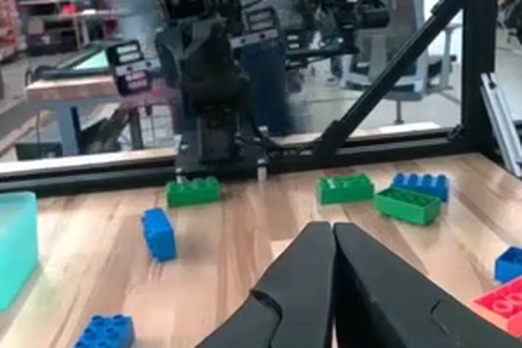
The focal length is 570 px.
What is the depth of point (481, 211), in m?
0.597
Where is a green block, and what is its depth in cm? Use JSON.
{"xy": [408, 206], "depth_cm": 57.8}
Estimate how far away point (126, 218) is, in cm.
64.6
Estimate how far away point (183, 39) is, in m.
0.580
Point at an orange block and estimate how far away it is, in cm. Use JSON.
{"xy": [519, 307], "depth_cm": 39.1}
